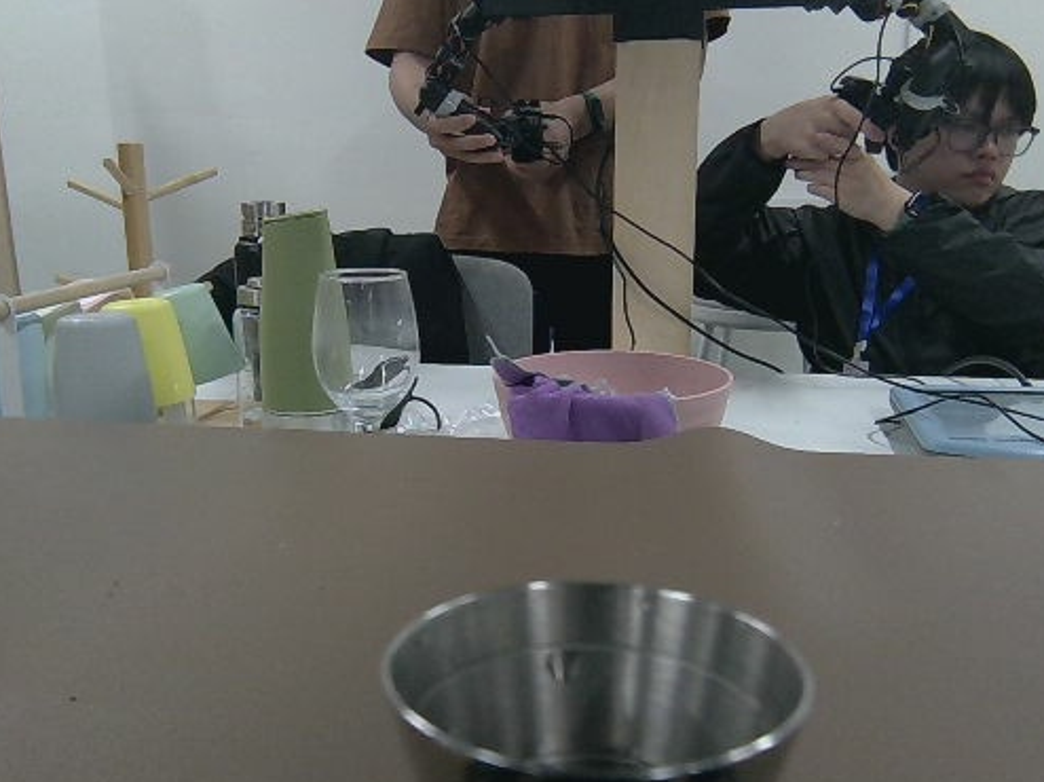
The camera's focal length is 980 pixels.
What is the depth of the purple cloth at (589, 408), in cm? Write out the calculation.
Physical size ≈ 12.3 cm
Edge pixels: (508, 405), (674, 413)
Size in pixels = √((674 - 508)² + (413 - 405)²) = 166 px
Depth = focal length · physical size / size in pixels = 980 · 12.3 / 166 = 72.6 cm
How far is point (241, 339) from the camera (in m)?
0.88
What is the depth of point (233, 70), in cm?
250.9
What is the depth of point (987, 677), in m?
0.33
